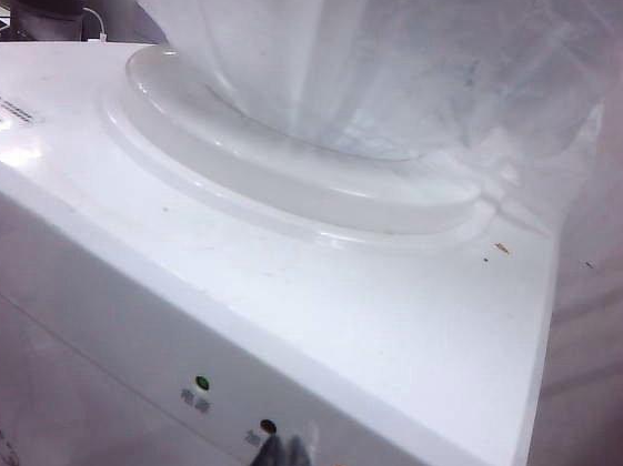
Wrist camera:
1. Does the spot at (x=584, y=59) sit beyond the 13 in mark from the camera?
no
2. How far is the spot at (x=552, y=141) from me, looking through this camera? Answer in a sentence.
The estimated depth of the spot at (x=552, y=141) from the camera is 8.1 in.
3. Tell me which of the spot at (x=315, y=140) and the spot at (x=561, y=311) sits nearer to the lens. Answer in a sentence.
From the camera's viewpoint, the closer of the spot at (x=315, y=140) and the spot at (x=561, y=311) is the spot at (x=315, y=140).
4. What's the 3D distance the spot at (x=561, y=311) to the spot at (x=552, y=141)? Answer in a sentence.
The vector from the spot at (x=561, y=311) to the spot at (x=552, y=141) has a length of 9.2 in.
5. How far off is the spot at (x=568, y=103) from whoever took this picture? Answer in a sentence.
The spot at (x=568, y=103) sits 7.4 in from the camera.
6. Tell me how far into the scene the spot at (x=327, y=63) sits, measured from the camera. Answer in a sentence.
The estimated depth of the spot at (x=327, y=63) from the camera is 6.5 in.
